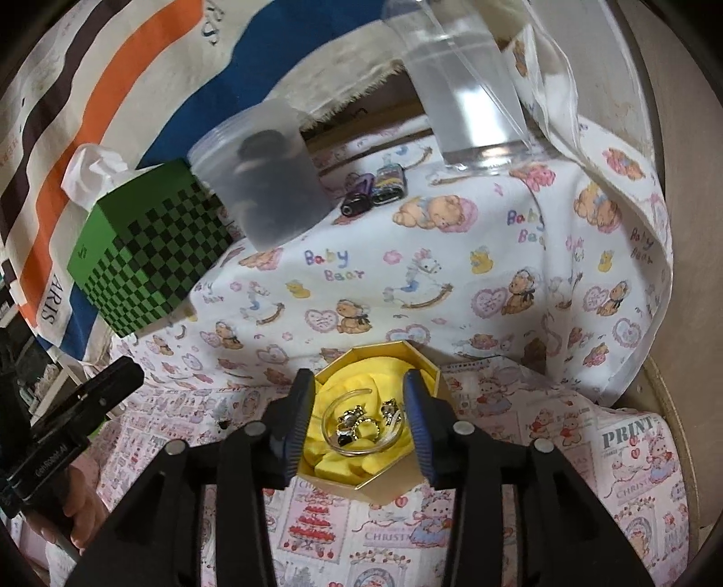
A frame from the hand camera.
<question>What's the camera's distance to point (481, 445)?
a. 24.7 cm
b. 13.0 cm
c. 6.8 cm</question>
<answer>c</answer>
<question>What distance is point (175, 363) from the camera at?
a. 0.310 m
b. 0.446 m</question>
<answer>a</answer>
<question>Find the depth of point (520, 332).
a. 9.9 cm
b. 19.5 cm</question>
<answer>b</answer>
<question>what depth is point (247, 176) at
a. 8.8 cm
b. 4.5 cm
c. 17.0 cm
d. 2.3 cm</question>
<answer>c</answer>
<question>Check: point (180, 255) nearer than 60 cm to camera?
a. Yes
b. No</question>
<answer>a</answer>
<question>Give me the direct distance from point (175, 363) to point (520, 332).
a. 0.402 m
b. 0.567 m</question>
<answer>a</answer>
